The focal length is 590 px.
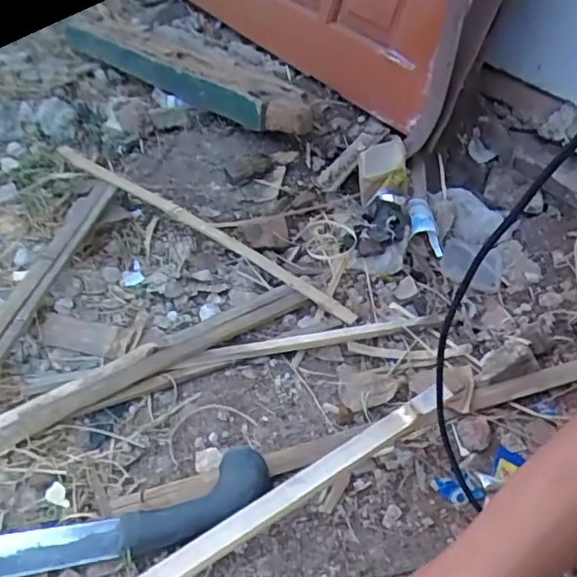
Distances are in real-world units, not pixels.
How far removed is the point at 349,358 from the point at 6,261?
458 millimetres

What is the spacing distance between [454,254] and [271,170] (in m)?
0.311

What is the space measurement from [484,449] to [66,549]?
1.333 ft

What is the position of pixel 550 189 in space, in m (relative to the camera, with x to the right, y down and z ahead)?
(0.458, -0.173, 1.032)

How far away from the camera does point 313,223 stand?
869 mm

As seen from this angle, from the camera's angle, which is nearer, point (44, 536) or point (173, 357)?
point (44, 536)

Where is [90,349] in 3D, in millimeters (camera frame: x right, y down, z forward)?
(-231, 71, 689)

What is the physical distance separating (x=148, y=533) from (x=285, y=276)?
0.376 m

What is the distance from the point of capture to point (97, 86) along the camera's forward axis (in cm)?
110.1

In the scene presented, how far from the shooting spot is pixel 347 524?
1.810 ft

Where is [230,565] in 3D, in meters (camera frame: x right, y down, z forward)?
(-0.050, 0.240, 0.512)

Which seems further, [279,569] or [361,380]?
[361,380]

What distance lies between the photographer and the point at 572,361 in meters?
0.704

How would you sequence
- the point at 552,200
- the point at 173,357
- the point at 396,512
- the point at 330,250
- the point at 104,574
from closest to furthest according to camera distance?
the point at 104,574, the point at 396,512, the point at 173,357, the point at 330,250, the point at 552,200

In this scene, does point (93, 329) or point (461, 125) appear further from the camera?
point (461, 125)

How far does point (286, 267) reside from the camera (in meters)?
0.812

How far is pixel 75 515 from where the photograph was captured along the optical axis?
0.524 metres

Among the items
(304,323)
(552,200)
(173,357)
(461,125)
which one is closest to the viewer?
(173,357)

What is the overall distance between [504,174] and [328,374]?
1.911 ft

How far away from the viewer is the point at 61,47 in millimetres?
1173

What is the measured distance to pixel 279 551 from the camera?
52.7 centimetres

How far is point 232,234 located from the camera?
0.828 meters

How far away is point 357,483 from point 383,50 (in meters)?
0.782
